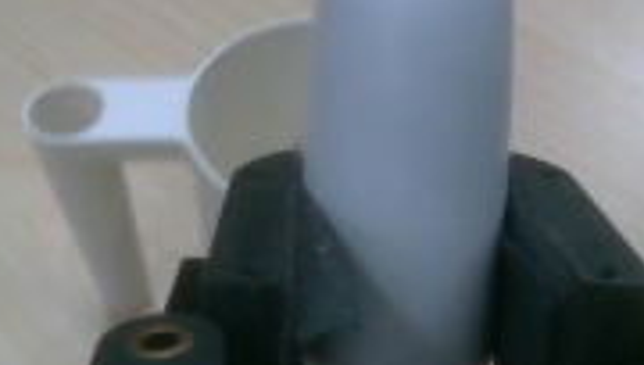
1. From the camera, how far is pixel column 255, row 248?
7.9 centimeters
2. What depth would a depth sensor at the camera report for pixel column 506, row 198?
9.4 centimeters
3. So how far is pixel column 506, row 198 from pixel column 255, row 248?
3.3 centimeters
4. which of pixel column 406, row 259 and pixel column 152, row 116 does the camera see from farther away
Pixel column 152, row 116
5. Range to pixel column 584, row 91?
35.1 centimeters
6. Quick one: pixel column 73, row 270 or pixel column 80, row 112, which is farther out from the camera?
Pixel column 73, row 270
7. how far away is pixel column 80, row 112 from pixel column 584, row 91
23.3 centimeters
8. Between pixel column 406, row 259 and pixel column 73, row 270, what's the distance?
22.5 centimeters
